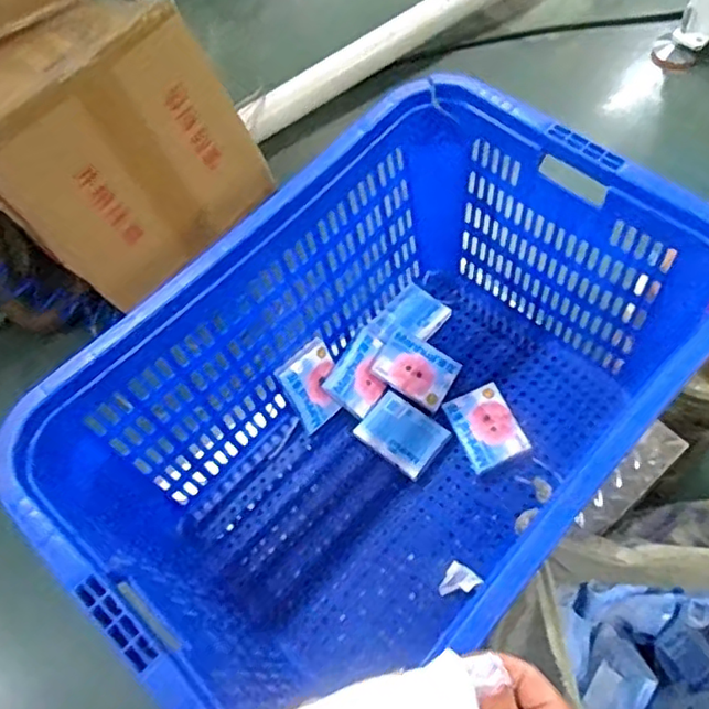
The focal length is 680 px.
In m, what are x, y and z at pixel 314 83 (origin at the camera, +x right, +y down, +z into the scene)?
(-0.136, -0.958, 2.393)

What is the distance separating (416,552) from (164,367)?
17.69 inches

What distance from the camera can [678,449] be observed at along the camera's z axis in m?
1.034

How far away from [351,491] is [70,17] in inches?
61.49

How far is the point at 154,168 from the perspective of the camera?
183.2cm

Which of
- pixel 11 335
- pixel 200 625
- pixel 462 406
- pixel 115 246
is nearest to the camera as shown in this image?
pixel 200 625

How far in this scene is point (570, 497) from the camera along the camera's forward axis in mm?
615

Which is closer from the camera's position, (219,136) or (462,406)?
(462,406)

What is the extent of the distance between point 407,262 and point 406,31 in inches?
67.99

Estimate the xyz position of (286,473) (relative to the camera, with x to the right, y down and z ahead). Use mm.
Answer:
(-107, 189, 1093)

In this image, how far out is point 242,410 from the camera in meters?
1.049

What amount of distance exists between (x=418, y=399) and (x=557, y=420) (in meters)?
0.225

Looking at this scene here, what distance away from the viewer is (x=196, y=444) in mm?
1019

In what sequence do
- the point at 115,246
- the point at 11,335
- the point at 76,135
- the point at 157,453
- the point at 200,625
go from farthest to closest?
the point at 11,335 > the point at 115,246 > the point at 76,135 > the point at 157,453 > the point at 200,625

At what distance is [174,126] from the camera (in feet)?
6.019

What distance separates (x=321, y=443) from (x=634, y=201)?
59.0cm

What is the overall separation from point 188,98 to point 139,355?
1251 millimetres

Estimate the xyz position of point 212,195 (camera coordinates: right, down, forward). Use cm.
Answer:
(-40.5, -45.8, 197.3)

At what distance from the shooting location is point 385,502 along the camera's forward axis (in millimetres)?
1041

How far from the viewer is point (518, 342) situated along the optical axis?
114.8 cm

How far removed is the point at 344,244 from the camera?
0.991 m

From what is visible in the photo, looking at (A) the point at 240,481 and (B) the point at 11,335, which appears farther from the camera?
(B) the point at 11,335

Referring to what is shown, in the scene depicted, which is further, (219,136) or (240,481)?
(219,136)
